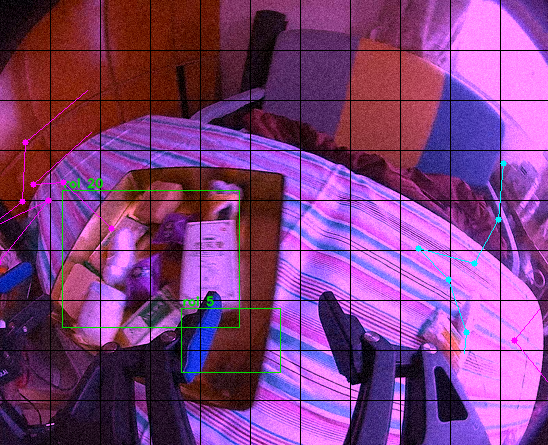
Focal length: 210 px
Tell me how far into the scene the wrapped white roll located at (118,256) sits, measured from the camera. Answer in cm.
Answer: roughly 20.5 cm
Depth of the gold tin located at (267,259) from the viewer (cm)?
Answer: roughly 25.9 cm
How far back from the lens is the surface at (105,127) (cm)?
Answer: roughly 63.3 cm
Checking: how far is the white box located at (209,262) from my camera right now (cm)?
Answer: roughly 19.3 cm
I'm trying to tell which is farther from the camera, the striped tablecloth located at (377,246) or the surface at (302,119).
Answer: the surface at (302,119)
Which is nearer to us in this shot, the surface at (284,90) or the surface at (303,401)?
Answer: the surface at (303,401)
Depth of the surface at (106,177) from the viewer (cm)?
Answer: roughly 37.4 cm
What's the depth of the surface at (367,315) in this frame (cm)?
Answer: roughly 21.9 cm
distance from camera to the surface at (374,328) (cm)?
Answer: roughly 20.9 cm
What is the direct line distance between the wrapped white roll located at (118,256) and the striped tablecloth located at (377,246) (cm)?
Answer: roughly 34.8 cm
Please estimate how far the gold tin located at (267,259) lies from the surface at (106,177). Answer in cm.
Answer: roughly 43.7 cm
